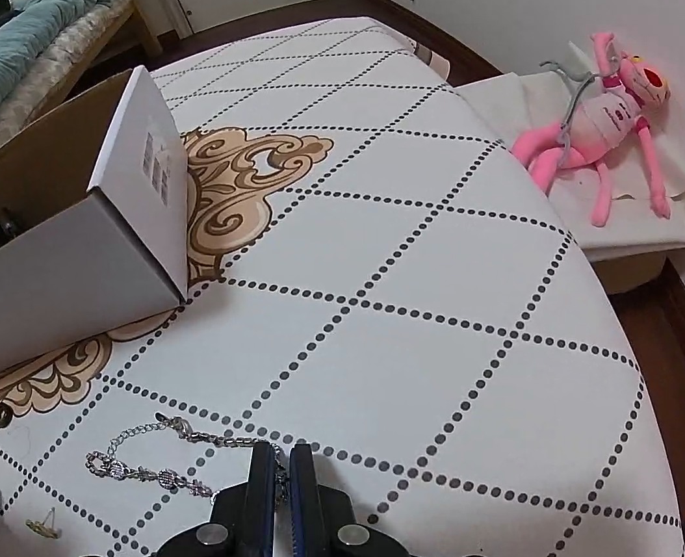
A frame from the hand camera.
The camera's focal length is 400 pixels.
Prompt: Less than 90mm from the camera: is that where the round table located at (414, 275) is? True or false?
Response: false

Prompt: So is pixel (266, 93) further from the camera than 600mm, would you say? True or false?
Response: false

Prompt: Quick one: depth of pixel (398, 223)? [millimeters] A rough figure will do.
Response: 176

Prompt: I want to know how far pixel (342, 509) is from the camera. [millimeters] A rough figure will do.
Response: 78

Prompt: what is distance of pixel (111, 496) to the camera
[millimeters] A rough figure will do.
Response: 116

